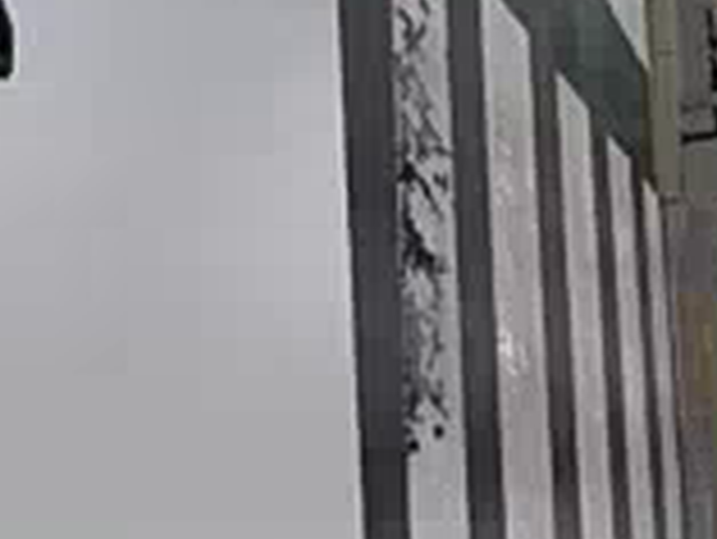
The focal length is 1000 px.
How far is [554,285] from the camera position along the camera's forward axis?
3.928 meters

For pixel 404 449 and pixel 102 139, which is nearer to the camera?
pixel 102 139

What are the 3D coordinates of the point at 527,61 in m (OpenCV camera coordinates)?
(0.655, -0.802, 3.896)

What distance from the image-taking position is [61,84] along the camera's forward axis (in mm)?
422

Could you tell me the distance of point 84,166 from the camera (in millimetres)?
427

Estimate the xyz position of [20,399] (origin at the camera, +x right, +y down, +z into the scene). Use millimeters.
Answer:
(-129, 50, 378)

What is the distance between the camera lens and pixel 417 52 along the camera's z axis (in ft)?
9.386

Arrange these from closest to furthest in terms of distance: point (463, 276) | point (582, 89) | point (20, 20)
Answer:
point (20, 20), point (463, 276), point (582, 89)

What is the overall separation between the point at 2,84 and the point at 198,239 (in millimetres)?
130

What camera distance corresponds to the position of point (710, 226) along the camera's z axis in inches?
290.84

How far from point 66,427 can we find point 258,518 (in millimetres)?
145

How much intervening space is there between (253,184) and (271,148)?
3.4 cm

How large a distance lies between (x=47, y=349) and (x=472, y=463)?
259.0 centimetres

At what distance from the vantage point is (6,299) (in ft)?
1.242

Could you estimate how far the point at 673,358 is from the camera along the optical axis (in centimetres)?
623.8

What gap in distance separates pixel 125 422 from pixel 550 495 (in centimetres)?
330.7

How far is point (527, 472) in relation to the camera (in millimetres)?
3353

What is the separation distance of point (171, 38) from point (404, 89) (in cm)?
228.5

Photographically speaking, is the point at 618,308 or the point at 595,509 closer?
the point at 595,509

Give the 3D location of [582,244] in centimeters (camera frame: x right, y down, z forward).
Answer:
(99.7, -10.8, 442.6)

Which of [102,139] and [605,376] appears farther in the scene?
[605,376]

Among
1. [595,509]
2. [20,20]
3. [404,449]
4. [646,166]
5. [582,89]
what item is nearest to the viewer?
[20,20]

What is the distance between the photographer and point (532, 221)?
370.8 centimetres
